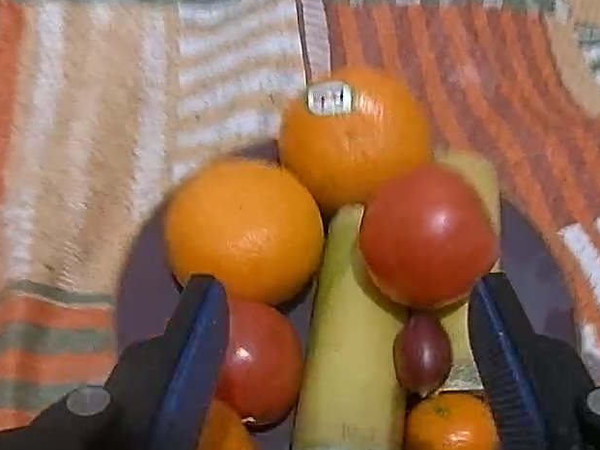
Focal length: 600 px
the tomato at pixel (427, 236) grasp width (metres) = 0.045
the tomato at pixel (427, 236) depth (from camera) (metres) = 0.192
the striped patchwork cloth at pixel (57, 9) ↔ the tomato at pixel (427, 236) distance (metres) = 0.264
the striped patchwork cloth at pixel (57, 9) observed depth (metres) = 0.322
